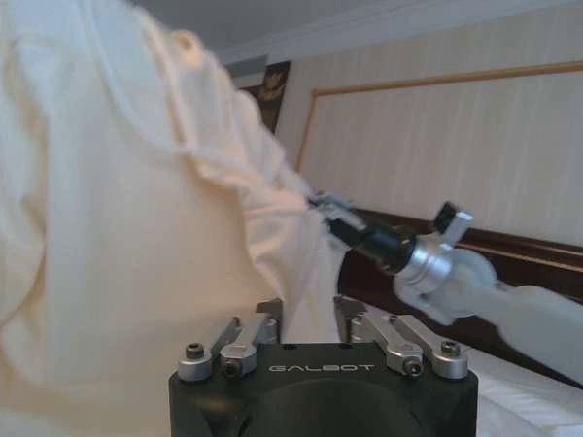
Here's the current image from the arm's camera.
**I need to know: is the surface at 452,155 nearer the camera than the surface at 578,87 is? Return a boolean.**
false

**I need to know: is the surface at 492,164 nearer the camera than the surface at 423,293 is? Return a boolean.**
false

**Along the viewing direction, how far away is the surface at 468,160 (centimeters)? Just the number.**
180

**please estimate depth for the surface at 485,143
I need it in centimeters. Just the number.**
176

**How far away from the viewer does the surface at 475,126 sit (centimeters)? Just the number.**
180

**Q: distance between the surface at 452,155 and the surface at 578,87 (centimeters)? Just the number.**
54

